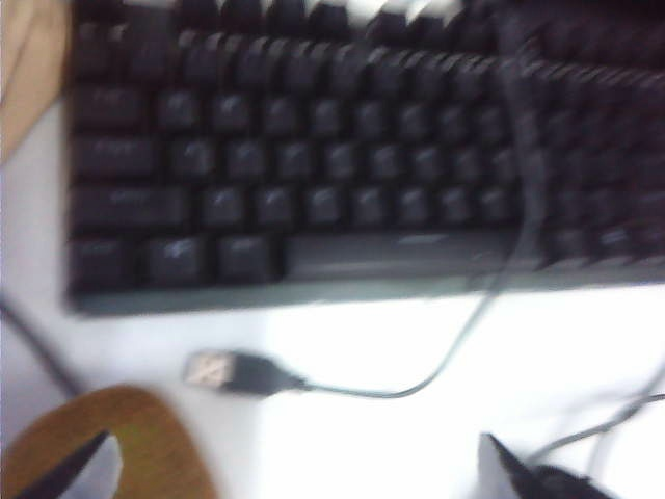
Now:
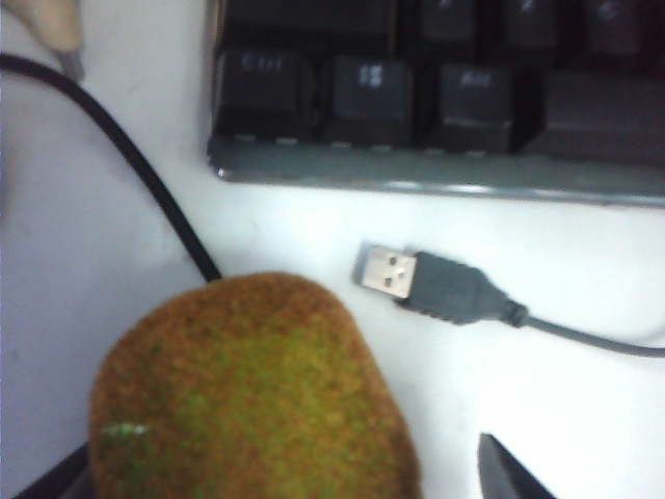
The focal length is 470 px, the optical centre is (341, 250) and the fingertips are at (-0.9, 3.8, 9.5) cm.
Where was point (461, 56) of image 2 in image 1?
[234, 229]
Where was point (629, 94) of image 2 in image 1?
[336, 243]
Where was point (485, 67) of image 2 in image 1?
[251, 235]
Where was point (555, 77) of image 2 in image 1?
[291, 238]
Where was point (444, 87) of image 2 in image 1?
[222, 250]
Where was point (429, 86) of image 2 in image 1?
[214, 249]
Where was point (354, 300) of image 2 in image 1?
[185, 394]
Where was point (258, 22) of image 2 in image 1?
[94, 224]
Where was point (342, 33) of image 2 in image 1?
[152, 225]
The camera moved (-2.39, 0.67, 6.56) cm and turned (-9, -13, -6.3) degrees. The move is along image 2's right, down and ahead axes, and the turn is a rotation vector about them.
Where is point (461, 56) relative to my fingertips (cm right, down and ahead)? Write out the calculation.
Match in image 1: (234, 229)
Lens distortion: small
With the camera's turn undone = (234, 229) rotated by (9, 13, 6.3) degrees = (348, 149)
Shift in x = 348 - 461 = -113 px
Pixels from centre = 348 - 341 = 7 px
Depth = (focal length * move right - pixels from centre * move ahead) / shift = (470 * (-2.39) - 7 * 6.56) / (-113) = (-1123.3 - 45.92) / (-113) = -1169.22 / (-113) = 10.3 cm
Right of the camera = (x - centre x) * depth / focal length = (461 - 341) * 10.3 / 470 = 2.6 cm
Down from the camera = (y - centre y) * depth / focal length = (56 - 250) * 10.3 / 470 = -4.3 cm
From the fingertips = (right, down, depth) - fingertips = (2.6, -4.3, 10.3) - (-0.9, 3.8, 9.5) = (3.5, -8.1, 0.8) cm
Between the fingers? no
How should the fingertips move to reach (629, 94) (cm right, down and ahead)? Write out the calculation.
Match in image 1: (336, 243)
Lens distortion: small
With the camera's turn undone = (336, 243) rotated by (9, 13, 6.3) degrees = (450, 173)
Shift in x = 450 - 629 = -179 px
Pixels from centre = 450 - 341 = 109 px
Depth = (focal length * move right - pixels from centre * move ahead) / shift = (470 * (-2.39) - 109 * 6.56) / (-179) = (-1123.3 - 715.04) / (-179) = -1838.34 / (-179) = 10.3 cm
Right of the camera = (x - centre x) * depth / focal length = (629 - 341) * 10.3 / 470 = 6.3 cm
Down from the camera = (y - centre y) * depth / focal length = (94 - 250) * 10.3 / 470 = -3.4 cm
From the fingertips = (right, down, depth) - fingertips = (6.3, -3.4, 10.3) - (-0.9, 3.8, 9.5) = (7.2, -7.2, 0.8) cm
Between the fingers? no
